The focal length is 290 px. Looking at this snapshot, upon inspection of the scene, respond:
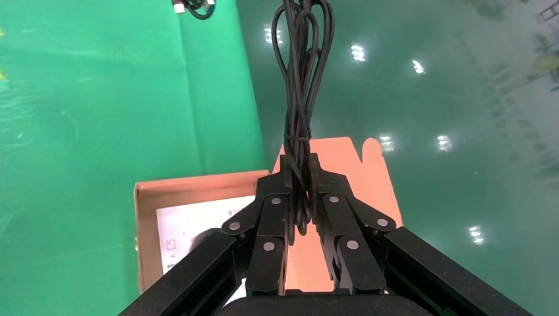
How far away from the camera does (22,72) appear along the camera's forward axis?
353mm

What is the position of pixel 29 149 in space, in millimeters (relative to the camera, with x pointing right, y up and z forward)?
(-294, 13, 332)

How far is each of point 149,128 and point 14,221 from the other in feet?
0.595

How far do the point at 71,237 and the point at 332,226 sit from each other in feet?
1.151

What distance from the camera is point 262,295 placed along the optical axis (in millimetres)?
74

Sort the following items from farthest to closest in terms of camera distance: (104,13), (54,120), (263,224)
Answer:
(104,13)
(54,120)
(263,224)

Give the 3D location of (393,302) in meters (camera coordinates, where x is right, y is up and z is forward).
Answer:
(0.026, -0.033, 0.066)

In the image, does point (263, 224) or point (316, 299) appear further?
point (263, 224)

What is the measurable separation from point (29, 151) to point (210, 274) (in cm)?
37.1

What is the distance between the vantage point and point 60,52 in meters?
0.383

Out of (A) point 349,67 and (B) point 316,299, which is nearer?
(B) point 316,299

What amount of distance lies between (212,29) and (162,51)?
11.2 cm

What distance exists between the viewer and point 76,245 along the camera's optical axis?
0.327m

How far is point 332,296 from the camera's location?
68 millimetres

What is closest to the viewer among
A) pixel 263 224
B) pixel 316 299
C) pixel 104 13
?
pixel 316 299

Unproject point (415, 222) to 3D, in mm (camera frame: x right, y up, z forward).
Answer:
(264, -122, 563)

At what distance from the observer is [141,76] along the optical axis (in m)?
0.429

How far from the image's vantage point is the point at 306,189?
0.144m

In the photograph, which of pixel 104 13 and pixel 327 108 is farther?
pixel 327 108

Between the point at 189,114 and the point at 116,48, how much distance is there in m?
0.141

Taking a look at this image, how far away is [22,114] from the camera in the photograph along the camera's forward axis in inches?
13.37

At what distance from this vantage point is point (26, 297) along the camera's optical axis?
11.53 inches

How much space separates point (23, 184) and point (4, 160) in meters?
0.034
